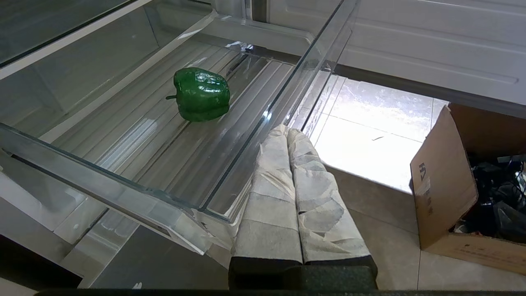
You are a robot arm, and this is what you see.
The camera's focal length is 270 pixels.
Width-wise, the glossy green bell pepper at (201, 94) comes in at 8.2 cm.
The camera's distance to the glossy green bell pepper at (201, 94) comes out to 39.1 cm.
